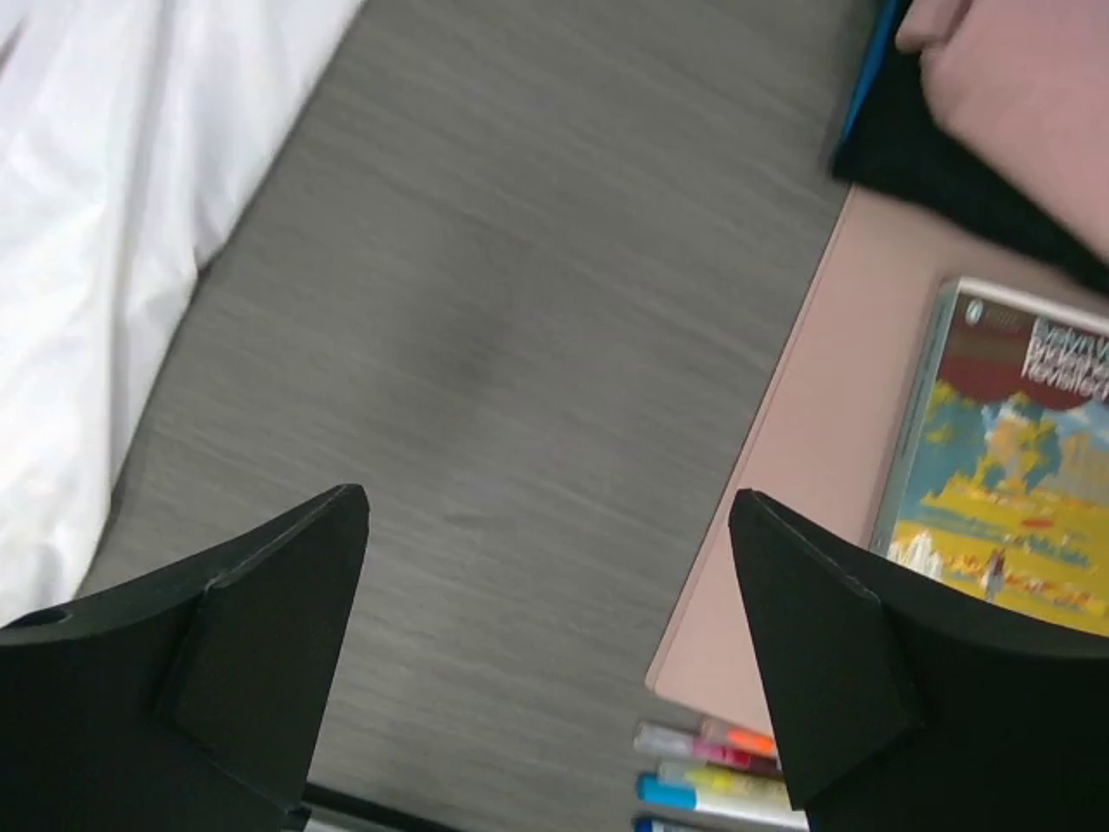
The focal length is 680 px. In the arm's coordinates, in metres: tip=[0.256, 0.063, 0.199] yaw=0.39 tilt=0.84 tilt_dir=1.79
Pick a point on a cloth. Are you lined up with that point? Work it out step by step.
Cloth: at (1014, 70)
Spot straight below the gripper: (480, 433)
Gap right in the picture: about 0.224 m
Gap up in the picture: about 0.162 m
Picture right, in the arm's axes = (cos(yaw), sin(yaw)) = (cos(0.39), sin(0.39)) = (0.925, 0.380)
Picture up, in the arm's axes = (-sin(yaw), cos(yaw)) = (-0.380, 0.925)
Move = gap right * picture right + gap up * picture up = 0.224 * (0.925, 0.380) + 0.162 * (-0.380, 0.925) = (0.146, 0.235) m
New position = tip + move = (0.256, 0.063) + (0.146, 0.235) = (0.402, 0.298) m
Length of the move = sqrt(0.146^2 + 0.235^2) = 0.277 m
Lined up (within 0.02 m)? 0.277 >= 0.02, so no
